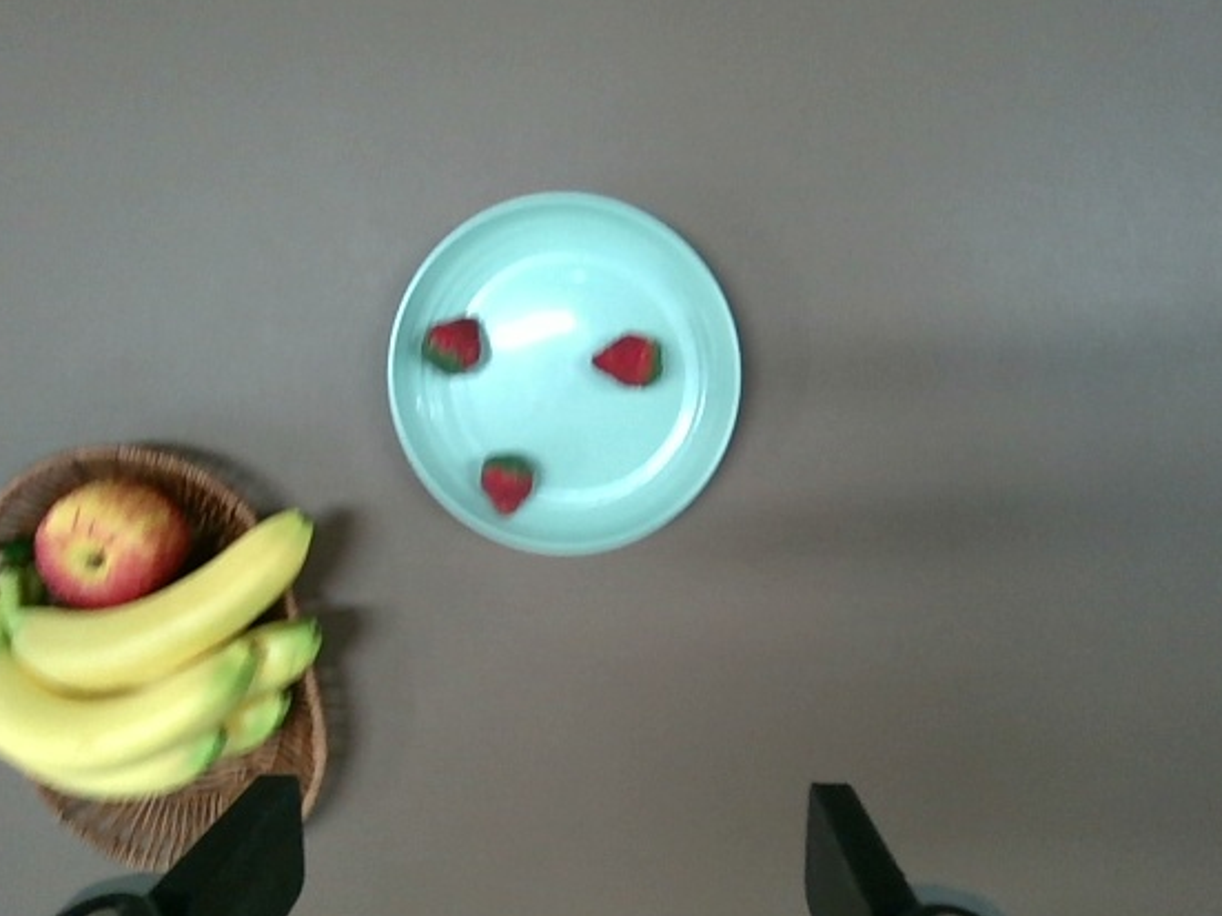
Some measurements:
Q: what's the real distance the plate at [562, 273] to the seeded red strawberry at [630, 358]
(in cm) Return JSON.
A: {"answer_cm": 6.5}
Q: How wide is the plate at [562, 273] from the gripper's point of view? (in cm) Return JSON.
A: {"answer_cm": 19.7}
